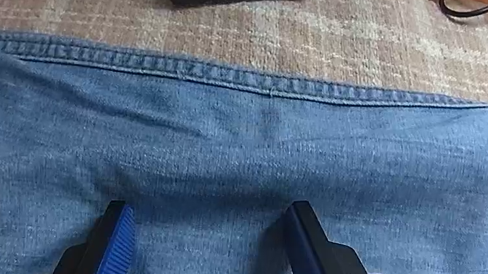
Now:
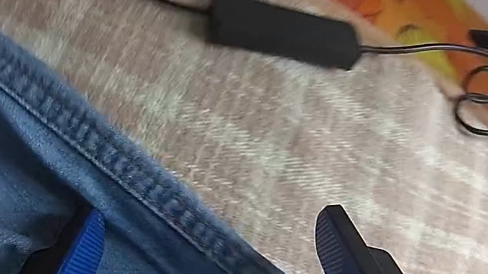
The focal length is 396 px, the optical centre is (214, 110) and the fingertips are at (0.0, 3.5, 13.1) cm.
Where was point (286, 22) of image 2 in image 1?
out of view
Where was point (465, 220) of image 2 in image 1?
out of view
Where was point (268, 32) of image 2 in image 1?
out of view
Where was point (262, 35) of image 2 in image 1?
out of view
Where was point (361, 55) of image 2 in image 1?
out of view
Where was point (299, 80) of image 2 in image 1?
[268, 13]
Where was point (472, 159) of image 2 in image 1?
[479, 43]
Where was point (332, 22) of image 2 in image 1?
out of view
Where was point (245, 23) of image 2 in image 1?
out of view
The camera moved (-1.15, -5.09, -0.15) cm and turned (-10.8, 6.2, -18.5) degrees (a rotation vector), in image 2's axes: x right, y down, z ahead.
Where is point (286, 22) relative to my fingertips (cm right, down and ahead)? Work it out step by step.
Same point in image 1: out of view, so can't triangulate
Depth ≈ 15.2 cm
Right of the camera ≈ 2.9 cm
Down from the camera ≈ -3.5 cm
From the fingertips = (right, down, depth) − fingertips = (2.9, -3.5, 15.2) − (0.0, 3.5, 13.1) = (2.9, -7.0, 2.1) cm
Between the fingers? no
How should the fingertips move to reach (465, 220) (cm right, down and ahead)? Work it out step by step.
Same point in image 1: out of view, so can't triangulate
Depth ≈ 16.7 cm
Right of the camera ≈ 12.8 cm
Down from the camera ≈ 5.6 cm
From the fingertips = (right, down, depth) − fingertips = (12.8, 5.6, 16.7) − (0.0, 3.5, 13.1) = (12.8, 2.1, 3.6) cm
Between the fingers? no
